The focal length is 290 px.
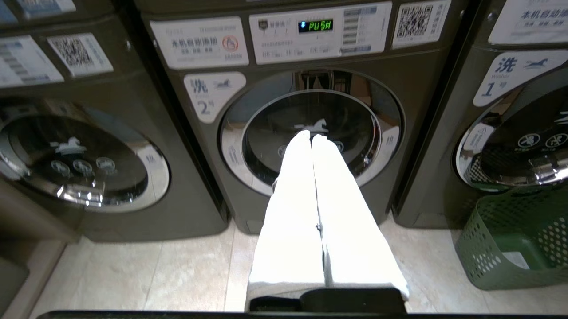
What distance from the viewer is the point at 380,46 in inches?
24.85

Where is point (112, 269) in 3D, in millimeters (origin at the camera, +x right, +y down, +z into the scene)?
(-768, 478, 1274)

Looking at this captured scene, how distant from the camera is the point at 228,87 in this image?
2.309ft

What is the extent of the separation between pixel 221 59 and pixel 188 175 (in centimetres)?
48.7

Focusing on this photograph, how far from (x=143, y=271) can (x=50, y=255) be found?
448 mm

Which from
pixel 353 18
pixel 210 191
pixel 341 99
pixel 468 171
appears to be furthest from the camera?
pixel 210 191

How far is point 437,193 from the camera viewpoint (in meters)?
1.04

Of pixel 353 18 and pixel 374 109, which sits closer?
pixel 353 18

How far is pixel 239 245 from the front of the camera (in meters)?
1.28

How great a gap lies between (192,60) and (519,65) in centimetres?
73.7

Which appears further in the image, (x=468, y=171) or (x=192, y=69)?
(x=468, y=171)

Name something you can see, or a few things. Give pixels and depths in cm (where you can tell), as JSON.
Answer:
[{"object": "pale tiled floor", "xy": [132, 275], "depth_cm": 124.5}, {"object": "grey washer", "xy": [311, 133]}]

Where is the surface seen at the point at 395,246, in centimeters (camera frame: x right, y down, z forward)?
(47.2, 35.7, 122.6)

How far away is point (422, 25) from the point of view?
1.977ft

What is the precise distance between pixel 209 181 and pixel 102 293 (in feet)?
2.26

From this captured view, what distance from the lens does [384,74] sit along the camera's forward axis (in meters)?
0.69

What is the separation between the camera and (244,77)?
68.3 cm

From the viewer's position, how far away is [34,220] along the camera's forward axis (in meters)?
1.17
